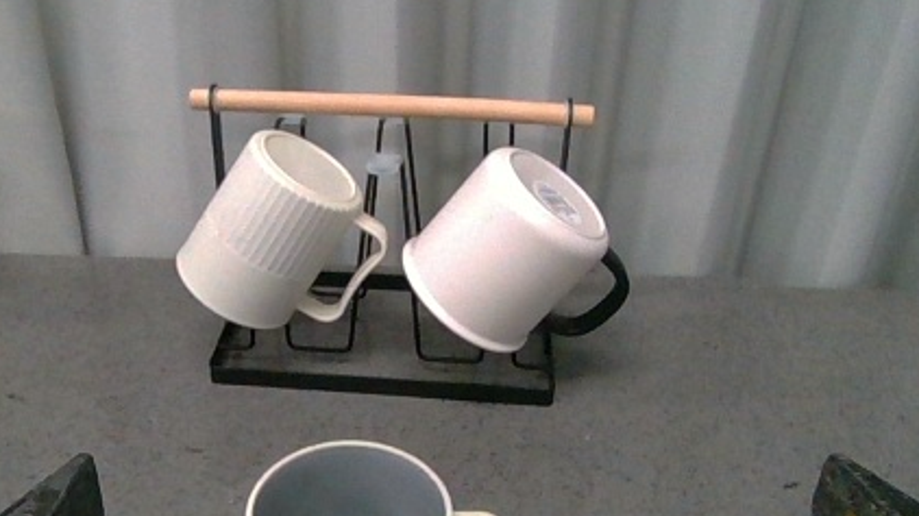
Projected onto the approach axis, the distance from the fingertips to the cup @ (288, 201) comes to thirty-six centimetres.
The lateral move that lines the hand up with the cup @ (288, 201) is five centimetres left.
